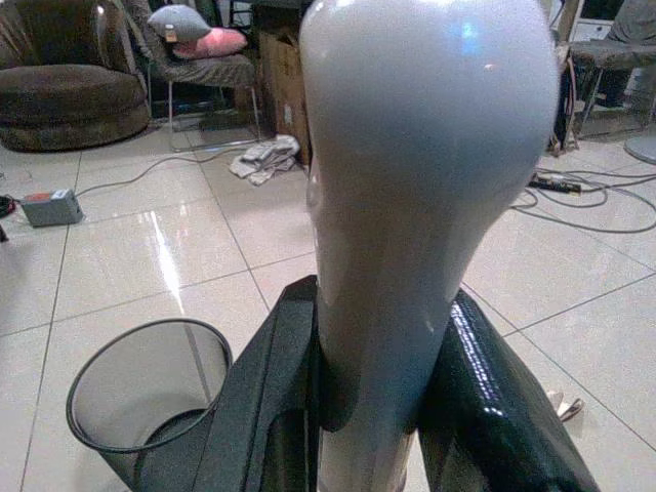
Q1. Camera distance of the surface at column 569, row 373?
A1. 903 mm

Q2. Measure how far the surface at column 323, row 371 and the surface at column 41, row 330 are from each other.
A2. 1227 mm

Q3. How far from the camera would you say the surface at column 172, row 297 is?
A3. 1139 mm

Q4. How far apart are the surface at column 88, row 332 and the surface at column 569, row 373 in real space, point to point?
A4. 1127 mm

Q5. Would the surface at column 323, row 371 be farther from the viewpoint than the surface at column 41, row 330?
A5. No

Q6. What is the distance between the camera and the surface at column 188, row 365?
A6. 771 mm

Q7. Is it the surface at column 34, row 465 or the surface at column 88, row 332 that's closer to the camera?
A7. The surface at column 34, row 465

